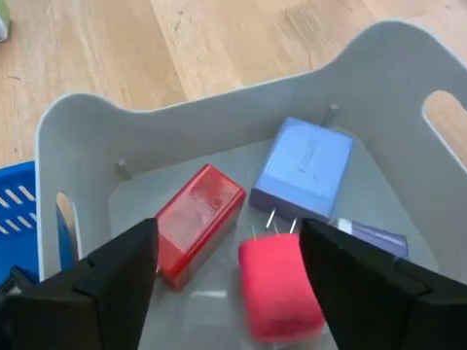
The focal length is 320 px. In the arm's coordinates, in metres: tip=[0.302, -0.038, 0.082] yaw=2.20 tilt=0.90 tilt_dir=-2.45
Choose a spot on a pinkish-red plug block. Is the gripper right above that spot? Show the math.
Pinkish-red plug block: pixel (275, 286)
Where the gripper would land: (227, 281)
Error right in the image ~ 0.021 m
Error up in the image ~ -0.010 m
Image right, in the arm's axes = (cos(yaw), sin(yaw)) = (cos(2.20), sin(2.20)) = (-0.589, 0.808)
Image up, in the arm's axes = (-sin(yaw), cos(yaw)) = (-0.808, -0.589)
Move = error right * image right + error up * image up = 0.021 * (-0.589, 0.808) + (-0.010) * (-0.808, -0.589) = (-0.004, 0.023) m
New position = tip + move = (0.302, -0.038) + (-0.004, 0.023) = (0.298, -0.015) m
Length of the move = sqrt((-0.004)**2 + 0.023**2) = 0.023 m
Lined up (within 0.02 m)? 0.023 >= 0.02, so no
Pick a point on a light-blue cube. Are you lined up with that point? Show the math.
Light-blue cube: pixel (305, 170)
Where the gripper would land: (227, 281)
Error right in the image ~ 0.047 m
Error up in the image ~ 0.055 m
Image right, in the arm's axes = (cos(yaw), sin(yaw)) = (cos(2.20), sin(2.20)) = (-0.589, 0.808)
Image up, in the arm's axes = (-sin(yaw), cos(yaw)) = (-0.808, -0.589)
Move = error right * image right + error up * image up = 0.047 * (-0.589, 0.808) + 0.055 * (-0.808, -0.589) = (-0.072, 0.006) m
New position = tip + move = (0.302, -0.038) + (-0.072, 0.006) = (0.230, -0.032) m
Length of the move = sqrt((-0.072)**2 + 0.006**2) = 0.072 m
Lined up (within 0.02 m)? 0.072 >= 0.02, so no
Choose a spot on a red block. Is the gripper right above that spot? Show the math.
Red block: pixel (197, 224)
Where the gripper would land: (227, 281)
Error right in the image ~ -0.013 m
Error up in the image ~ 0.017 m
Image right, in the arm's axes = (cos(yaw), sin(yaw)) = (cos(2.20), sin(2.20)) = (-0.589, 0.808)
Image up, in the arm's axes = (-sin(yaw), cos(yaw)) = (-0.808, -0.589)
Move = error right * image right + error up * image up = -0.013 * (-0.589, 0.808) + 0.017 * (-0.808, -0.589) = (-0.006, -0.021) m
New position = tip + move = (0.302, -0.038) + (-0.006, -0.021) = (0.296, -0.059) m
Length of the move = sqrt((-0.006)**2 + (-0.021)**2) = 0.022 m
Lined up (within 0.02 m)? 0.022 >= 0.02, so no
